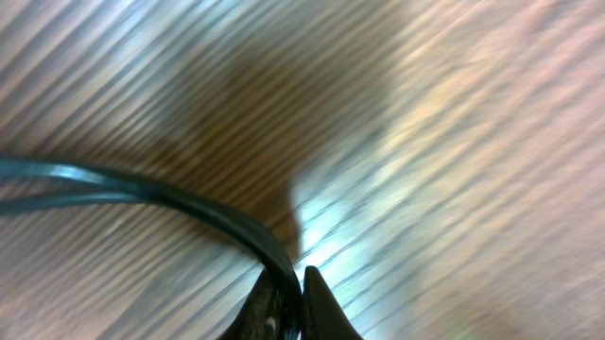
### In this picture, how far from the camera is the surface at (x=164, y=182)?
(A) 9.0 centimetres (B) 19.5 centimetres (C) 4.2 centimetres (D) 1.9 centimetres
(A) 9.0 centimetres

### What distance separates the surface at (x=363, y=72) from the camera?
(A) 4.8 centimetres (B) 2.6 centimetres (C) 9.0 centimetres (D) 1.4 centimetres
(C) 9.0 centimetres

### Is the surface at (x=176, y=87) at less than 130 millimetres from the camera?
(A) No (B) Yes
(B) Yes

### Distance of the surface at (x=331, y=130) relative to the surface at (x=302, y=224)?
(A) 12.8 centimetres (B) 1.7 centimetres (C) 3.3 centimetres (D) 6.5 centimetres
(C) 3.3 centimetres

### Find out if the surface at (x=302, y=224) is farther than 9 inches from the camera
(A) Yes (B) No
(B) No

